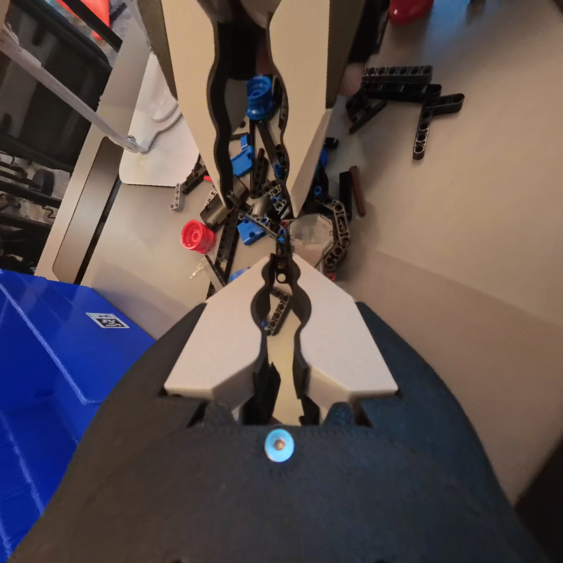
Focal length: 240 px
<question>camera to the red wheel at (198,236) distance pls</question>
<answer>Looks like 24.3 centimetres.</answer>
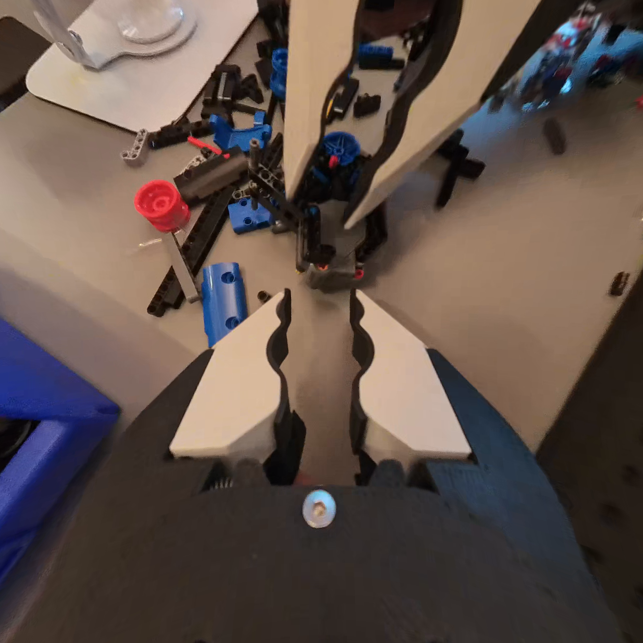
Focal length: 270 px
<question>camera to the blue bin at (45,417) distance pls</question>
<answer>Looks like 11.1 centimetres.</answer>
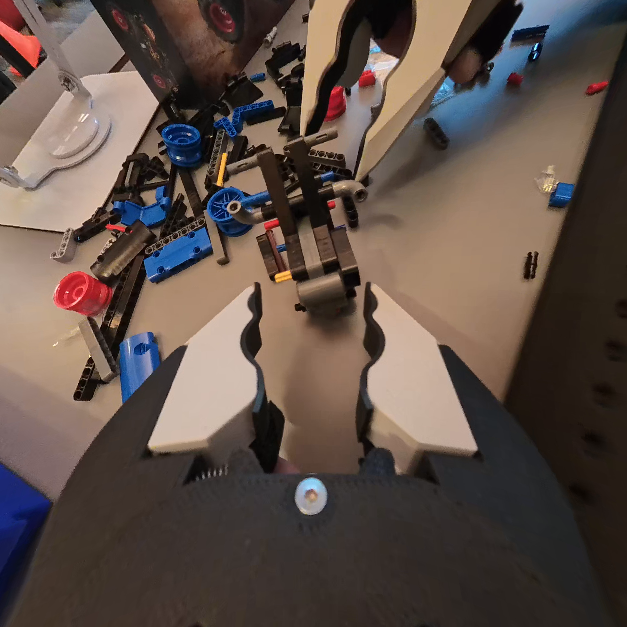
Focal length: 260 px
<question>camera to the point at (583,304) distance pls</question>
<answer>Looks like 12.7 centimetres.</answer>
